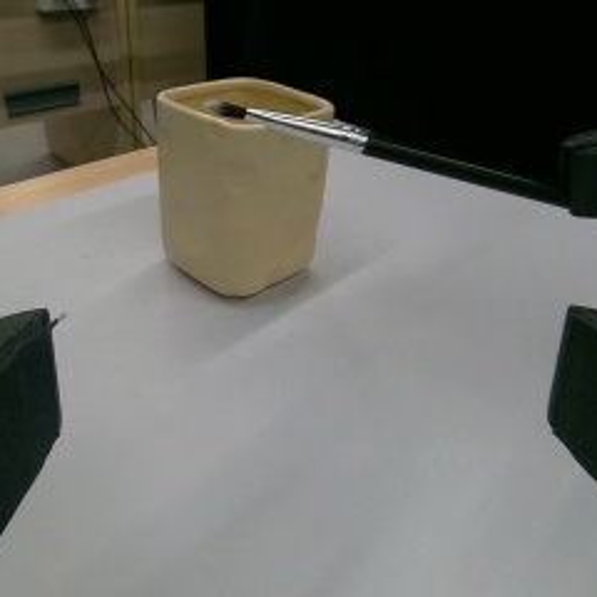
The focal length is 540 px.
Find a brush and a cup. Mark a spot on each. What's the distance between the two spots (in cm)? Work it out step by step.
Brush: pixel (364, 138), depth ≈ 17.7 cm
Cup: pixel (247, 187), depth ≈ 28.2 cm
Gap across the image ≈ 3.8 cm
Depth gap = 28.2 - 17.7 = 10.5 cm
Total distance = √(gap across the image² + depth gap²) = √(3.8² + 10.5²) = 11.2 cm
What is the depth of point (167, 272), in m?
0.35
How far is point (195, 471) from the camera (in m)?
0.23
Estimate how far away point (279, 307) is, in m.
0.33
